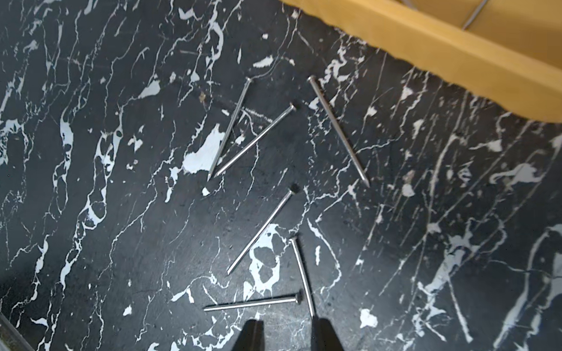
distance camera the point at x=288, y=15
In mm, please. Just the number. 199
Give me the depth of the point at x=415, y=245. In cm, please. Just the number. 16.3
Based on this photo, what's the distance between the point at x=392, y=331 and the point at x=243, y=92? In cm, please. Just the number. 16.9
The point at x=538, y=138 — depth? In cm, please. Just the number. 14.6
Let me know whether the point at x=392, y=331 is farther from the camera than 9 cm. Yep.
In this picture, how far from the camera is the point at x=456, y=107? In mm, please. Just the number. 159
